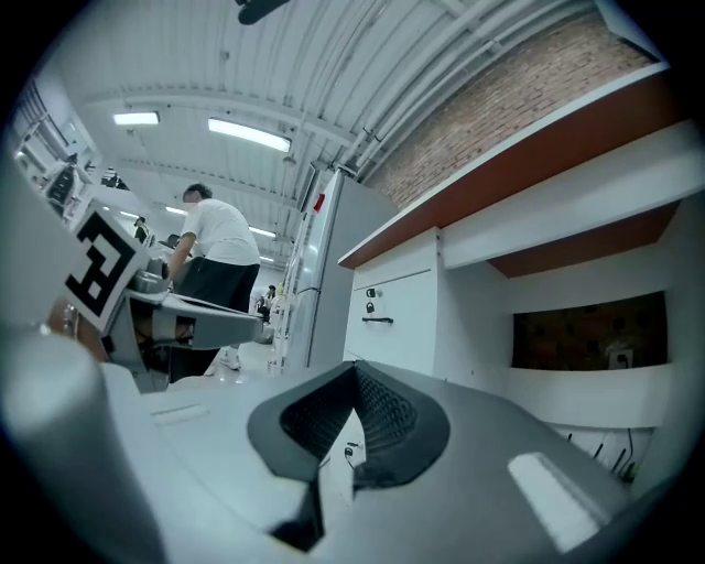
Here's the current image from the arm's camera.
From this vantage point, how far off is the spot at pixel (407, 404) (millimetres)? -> Estimated at 62 millimetres.
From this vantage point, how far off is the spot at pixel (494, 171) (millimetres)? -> Estimated at 142 millimetres.
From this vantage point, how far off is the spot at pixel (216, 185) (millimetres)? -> Estimated at 2518 millimetres.
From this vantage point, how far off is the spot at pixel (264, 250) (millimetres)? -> Estimated at 4198 millimetres.
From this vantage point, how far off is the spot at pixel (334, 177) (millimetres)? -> Estimated at 1045 millimetres.
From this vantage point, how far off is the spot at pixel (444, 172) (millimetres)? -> Estimated at 914 millimetres.
